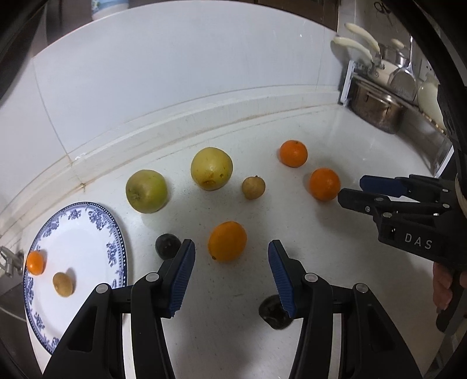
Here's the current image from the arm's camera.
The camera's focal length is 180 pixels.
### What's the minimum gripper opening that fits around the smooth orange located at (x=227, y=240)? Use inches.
1.2 in

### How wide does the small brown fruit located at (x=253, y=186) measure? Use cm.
2.6 cm

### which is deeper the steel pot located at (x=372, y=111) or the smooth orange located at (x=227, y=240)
the steel pot

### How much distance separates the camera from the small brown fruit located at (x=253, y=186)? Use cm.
19.0 cm

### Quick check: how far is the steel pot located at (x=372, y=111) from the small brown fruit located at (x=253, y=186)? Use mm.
468 mm

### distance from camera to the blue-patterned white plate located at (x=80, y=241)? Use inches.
6.2 in

